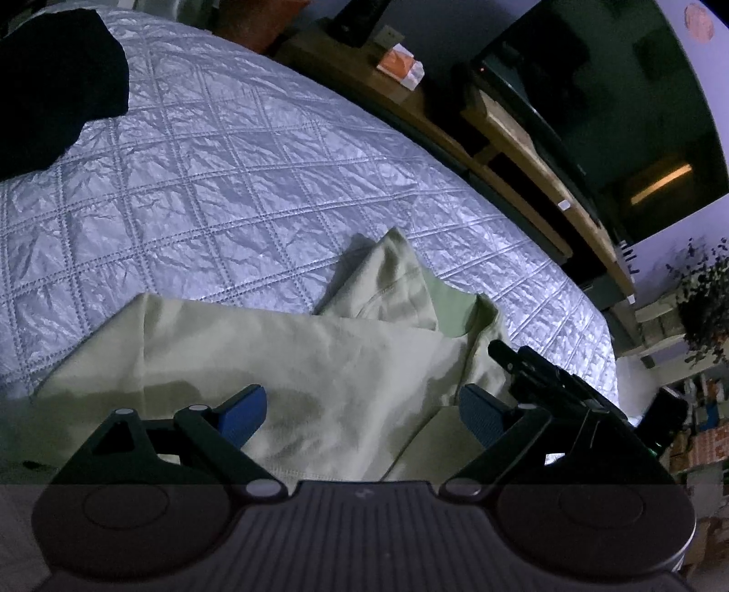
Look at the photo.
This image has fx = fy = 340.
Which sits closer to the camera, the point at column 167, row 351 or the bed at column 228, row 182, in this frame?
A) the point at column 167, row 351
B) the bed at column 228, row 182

A) the point at column 167, row 351

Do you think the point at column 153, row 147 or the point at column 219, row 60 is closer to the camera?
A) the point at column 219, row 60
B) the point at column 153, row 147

B) the point at column 153, row 147

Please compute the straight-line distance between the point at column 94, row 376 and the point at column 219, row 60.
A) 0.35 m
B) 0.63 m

A) 0.35 m

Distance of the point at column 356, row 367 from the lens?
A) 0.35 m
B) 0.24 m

B) 0.24 m

